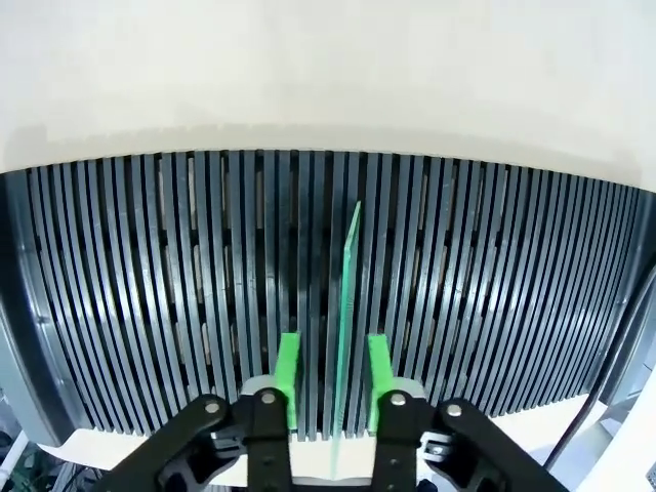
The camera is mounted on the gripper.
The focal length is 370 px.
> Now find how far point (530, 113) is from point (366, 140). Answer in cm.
11cm
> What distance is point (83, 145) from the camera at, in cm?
16cm
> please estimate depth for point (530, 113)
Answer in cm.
19cm
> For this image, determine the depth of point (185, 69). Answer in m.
0.16m
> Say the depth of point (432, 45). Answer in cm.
17cm
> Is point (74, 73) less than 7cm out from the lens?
no
